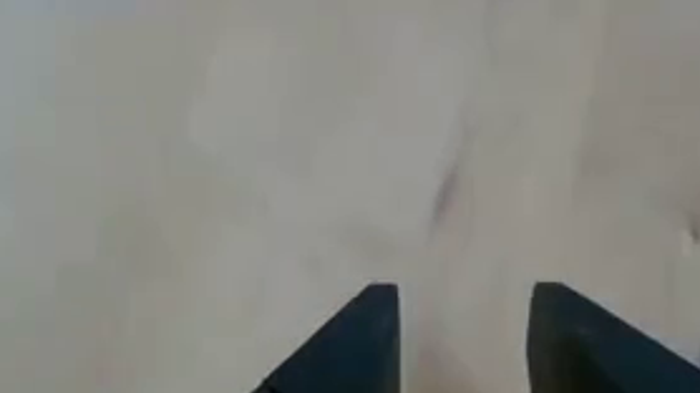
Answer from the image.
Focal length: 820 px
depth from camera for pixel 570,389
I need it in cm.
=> Maybe 8.3 cm.
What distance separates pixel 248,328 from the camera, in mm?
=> Looks like 278 mm.
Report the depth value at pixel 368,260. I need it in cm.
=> The camera is 28.4 cm from pixel 368,260.
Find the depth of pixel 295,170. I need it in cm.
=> Roughly 29.5 cm.
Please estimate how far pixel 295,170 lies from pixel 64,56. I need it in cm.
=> 10.0 cm
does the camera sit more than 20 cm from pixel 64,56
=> Yes.
